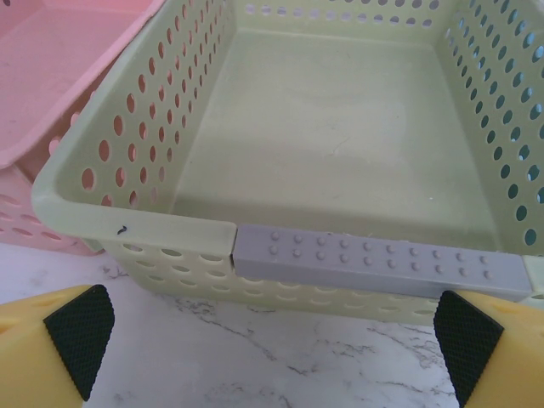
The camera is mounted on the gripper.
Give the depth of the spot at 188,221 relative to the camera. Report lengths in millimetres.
Roughly 99 millimetres.
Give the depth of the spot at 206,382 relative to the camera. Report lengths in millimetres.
Roughly 144 millimetres.
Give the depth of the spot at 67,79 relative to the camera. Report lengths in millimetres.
Roughly 269 millimetres.
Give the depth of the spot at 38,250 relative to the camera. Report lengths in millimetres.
Roughly 178 millimetres.
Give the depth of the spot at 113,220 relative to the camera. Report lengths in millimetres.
Roughly 99 millimetres.
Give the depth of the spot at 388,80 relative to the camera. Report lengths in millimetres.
Roughly 277 millimetres.
